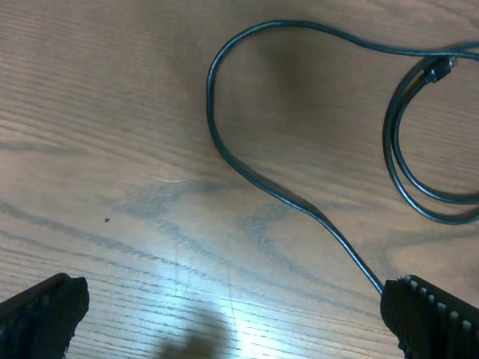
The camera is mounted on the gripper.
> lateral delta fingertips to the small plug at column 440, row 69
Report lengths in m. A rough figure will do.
right by 0.18m
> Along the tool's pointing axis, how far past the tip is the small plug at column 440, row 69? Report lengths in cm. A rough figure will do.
23cm
